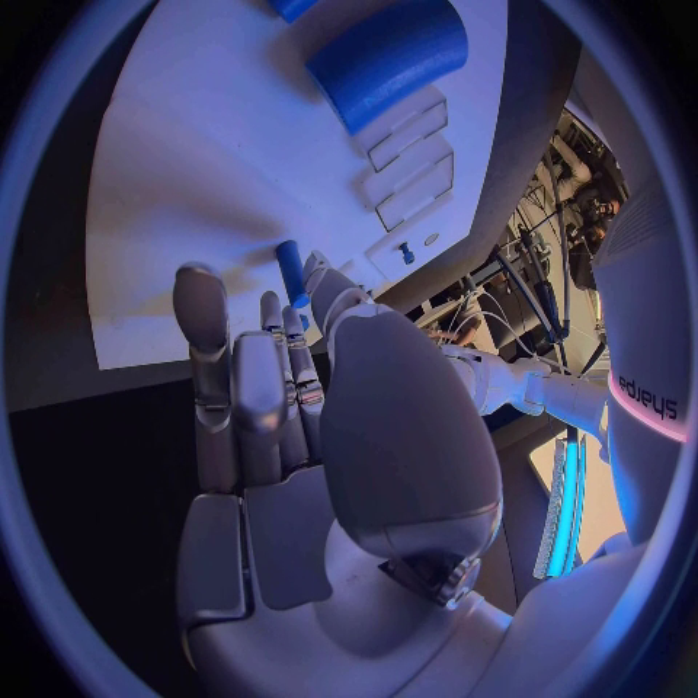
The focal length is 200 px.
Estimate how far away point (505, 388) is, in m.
0.33
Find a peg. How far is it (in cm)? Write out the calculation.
Pixel: (291, 271)
Opposite edges: (284, 241), (300, 308)
Size in the image = sqrt((300 - 284)^2 + (308 - 241)^2) = 69 px
Physical size ≈ 4.4 cm
Distance = focal length * physical size / size in the image = 200 * 4.4 / 69 = 12.8 cm
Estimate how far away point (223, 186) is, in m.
0.08
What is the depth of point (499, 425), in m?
2.54
